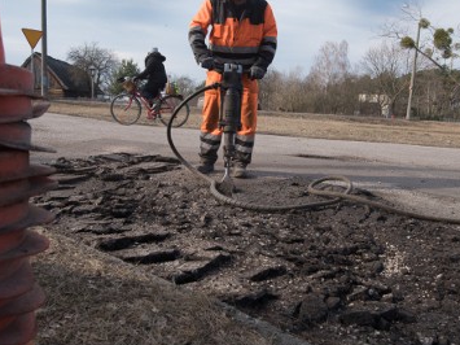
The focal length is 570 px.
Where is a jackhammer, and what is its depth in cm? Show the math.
Position in the image: (230, 119)
Edges: (226, 195), (232, 64)
Size in pixels = √((232 − 226)² + (195 − 64)²) = 131 px
True size ≈ 111.2 cm
Distance = focal length × true size ÷ size in pixels = 570 × 111.2 ÷ 131 = 483.8 cm
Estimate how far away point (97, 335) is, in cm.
268.9
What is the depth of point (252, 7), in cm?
504.1
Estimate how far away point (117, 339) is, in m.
2.678
